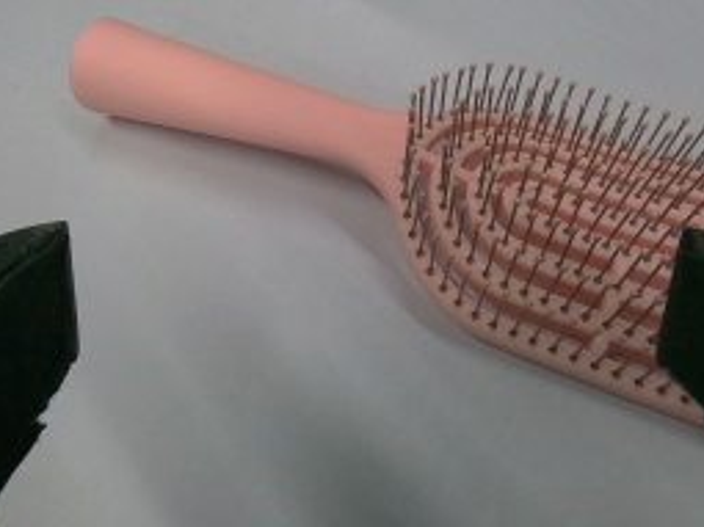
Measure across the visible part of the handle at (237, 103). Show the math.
Physical size ~ 2.2 cm
Edges: (227, 137), (250, 66)
Size in the image = sqrt((250 - 227)**2 + (137 - 66)**2) = 75 px
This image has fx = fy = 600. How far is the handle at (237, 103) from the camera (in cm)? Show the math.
Distance = focal length * physical size / size in the image = 600 * 2.2 / 75 = 17.6 cm
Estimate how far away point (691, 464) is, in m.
0.130
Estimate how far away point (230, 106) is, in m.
0.171
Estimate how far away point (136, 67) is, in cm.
17.7
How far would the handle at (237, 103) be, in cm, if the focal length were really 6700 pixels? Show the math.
Distance = focal length * physical size / size in the image = 6700 * 2.2 / 75 = 196.5 cm
